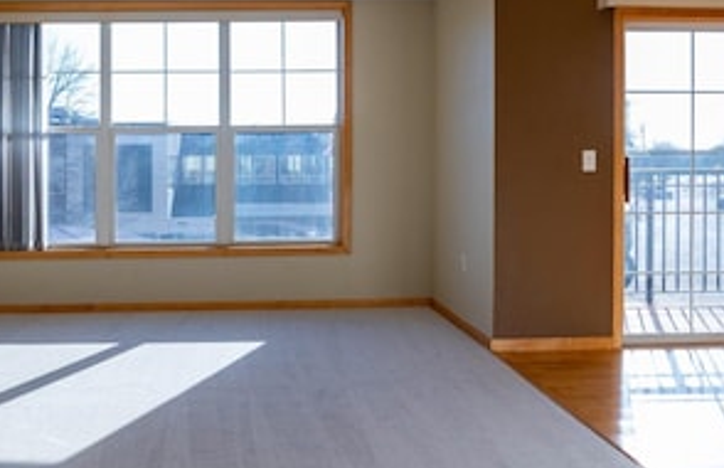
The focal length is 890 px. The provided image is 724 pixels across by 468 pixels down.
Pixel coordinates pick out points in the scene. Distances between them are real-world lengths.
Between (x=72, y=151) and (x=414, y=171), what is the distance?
2.55 m

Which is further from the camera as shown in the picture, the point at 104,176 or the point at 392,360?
the point at 104,176

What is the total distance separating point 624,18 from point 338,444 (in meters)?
3.17

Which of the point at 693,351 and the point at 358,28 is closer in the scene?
the point at 693,351

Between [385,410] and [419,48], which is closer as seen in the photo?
[385,410]

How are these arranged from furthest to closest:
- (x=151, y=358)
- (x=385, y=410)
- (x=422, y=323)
(x=422, y=323)
(x=151, y=358)
(x=385, y=410)

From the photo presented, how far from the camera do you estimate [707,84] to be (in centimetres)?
558

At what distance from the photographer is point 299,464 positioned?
3.34 metres

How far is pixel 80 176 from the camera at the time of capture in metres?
6.41

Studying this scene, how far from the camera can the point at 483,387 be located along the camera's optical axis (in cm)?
452

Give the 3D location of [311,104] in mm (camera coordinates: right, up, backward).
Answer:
(-387, 978, -6671)

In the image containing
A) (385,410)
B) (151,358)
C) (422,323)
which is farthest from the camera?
(422,323)

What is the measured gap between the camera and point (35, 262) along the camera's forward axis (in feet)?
20.6

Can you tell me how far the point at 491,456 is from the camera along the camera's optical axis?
3.49 metres

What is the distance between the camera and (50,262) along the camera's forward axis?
6.29 m

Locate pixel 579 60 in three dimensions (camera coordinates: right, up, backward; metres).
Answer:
(1.26, 1.02, -5.33)

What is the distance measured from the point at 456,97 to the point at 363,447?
316 cm

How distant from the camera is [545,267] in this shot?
17.7 feet

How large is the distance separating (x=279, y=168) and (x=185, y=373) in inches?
95.0

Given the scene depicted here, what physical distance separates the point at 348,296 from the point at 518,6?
2530 millimetres

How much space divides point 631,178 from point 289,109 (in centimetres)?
247

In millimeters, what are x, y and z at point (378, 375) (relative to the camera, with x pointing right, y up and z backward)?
(70, -725, -4706)

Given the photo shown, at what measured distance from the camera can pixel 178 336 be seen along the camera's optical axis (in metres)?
5.53
